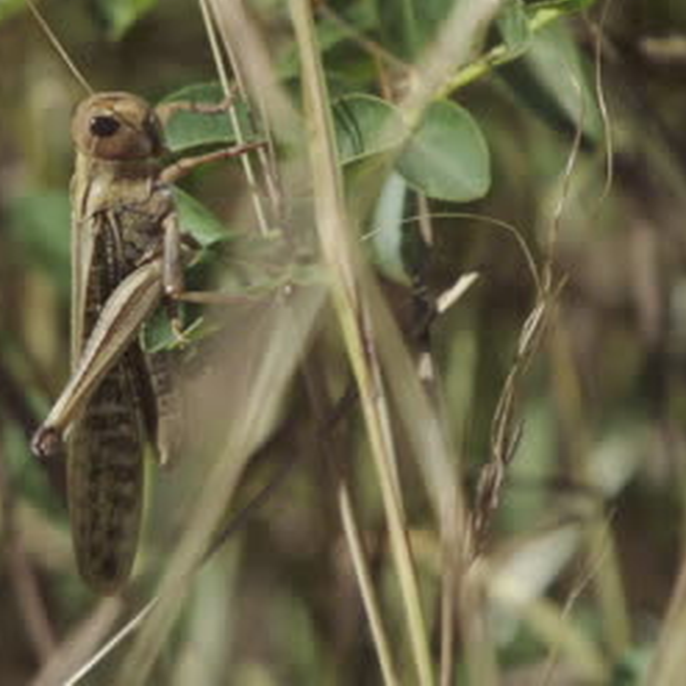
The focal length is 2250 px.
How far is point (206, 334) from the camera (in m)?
0.264
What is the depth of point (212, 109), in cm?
25.1
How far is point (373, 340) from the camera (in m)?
0.234
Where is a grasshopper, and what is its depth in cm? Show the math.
Position in the image: (115, 320)
Edges: (98, 587), (137, 98)
Apparent size = sqrt((137 - 98)**2 + (587 - 98)**2) = 491 px
True size ~ 6.0 cm
Distance from the camera = focal length * true size / apparent size = 2250 * 6.0 / 491 = 27.5 cm
